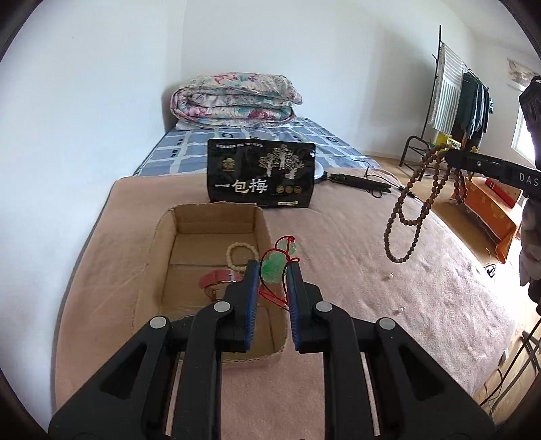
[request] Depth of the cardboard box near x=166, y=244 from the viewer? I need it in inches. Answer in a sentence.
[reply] The cardboard box near x=166, y=244 is at a depth of 12.4 inches.
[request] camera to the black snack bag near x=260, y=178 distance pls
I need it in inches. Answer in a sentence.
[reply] In camera coordinates, the black snack bag near x=260, y=178 has a depth of 17.6 inches.
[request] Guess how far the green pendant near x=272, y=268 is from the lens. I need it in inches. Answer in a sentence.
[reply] Looking through the camera, the green pendant near x=272, y=268 is about 5.0 inches away.
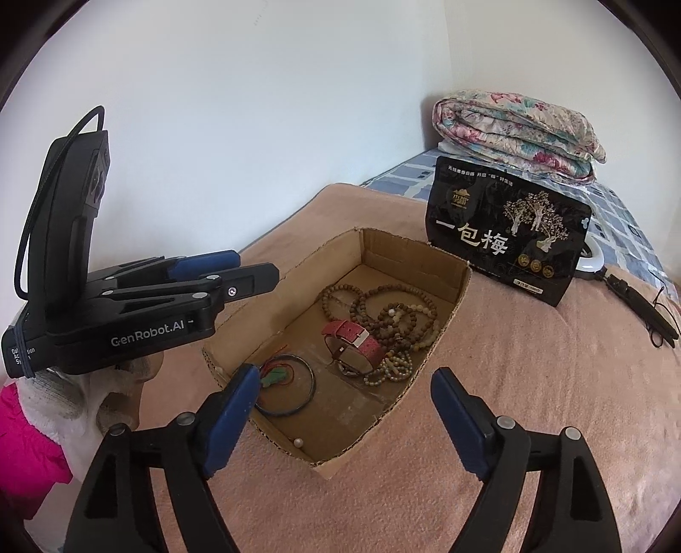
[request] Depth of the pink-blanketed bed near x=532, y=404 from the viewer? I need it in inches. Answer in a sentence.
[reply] The pink-blanketed bed near x=532, y=404 is at a depth of 7.8 inches.
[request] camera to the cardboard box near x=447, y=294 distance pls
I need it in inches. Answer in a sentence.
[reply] In camera coordinates, the cardboard box near x=447, y=294 has a depth of 12.2 inches.
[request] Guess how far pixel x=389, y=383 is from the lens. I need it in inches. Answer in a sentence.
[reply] Looking through the camera, pixel x=389, y=383 is about 9.6 inches away.
